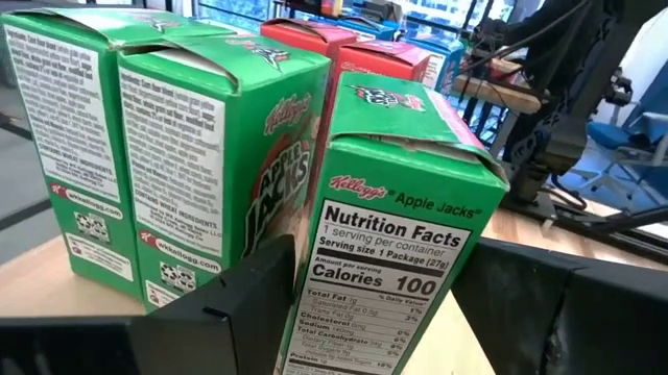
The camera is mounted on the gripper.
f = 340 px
move needed by the fingertips to reach the small green cardboard cereal box at pixel <391, 240>, gripper frame
I need it in inches. No need to be exact.
right: 0 inches, up: 1 inch, back: 1 inch
